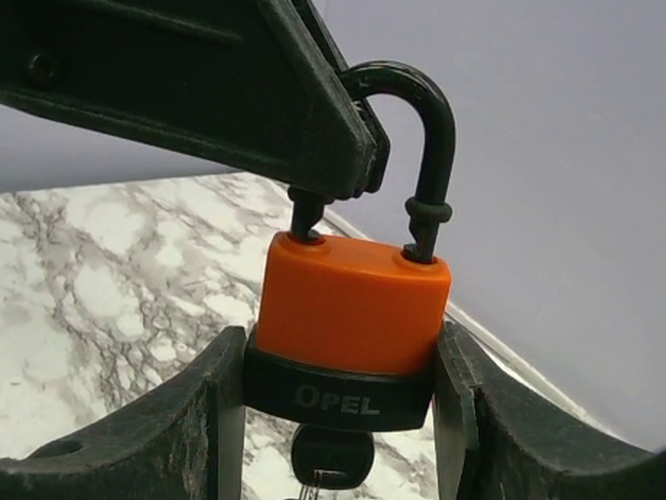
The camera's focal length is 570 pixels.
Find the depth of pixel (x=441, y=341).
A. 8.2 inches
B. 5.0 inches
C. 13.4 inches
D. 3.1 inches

B.

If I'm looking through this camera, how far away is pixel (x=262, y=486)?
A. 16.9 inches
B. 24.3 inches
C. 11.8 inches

A.

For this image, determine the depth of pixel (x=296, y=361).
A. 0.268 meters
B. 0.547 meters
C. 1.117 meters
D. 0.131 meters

D.

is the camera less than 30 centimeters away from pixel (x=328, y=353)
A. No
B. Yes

B.

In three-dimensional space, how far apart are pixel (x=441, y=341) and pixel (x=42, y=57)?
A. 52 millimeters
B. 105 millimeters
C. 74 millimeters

B.

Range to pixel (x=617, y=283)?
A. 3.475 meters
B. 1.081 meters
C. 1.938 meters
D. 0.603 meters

D.

